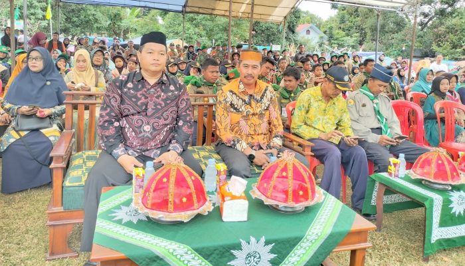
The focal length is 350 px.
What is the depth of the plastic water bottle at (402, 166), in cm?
304.7
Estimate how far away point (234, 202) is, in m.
1.809
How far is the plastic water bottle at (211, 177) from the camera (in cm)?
229.1
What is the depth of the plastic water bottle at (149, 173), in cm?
206.6
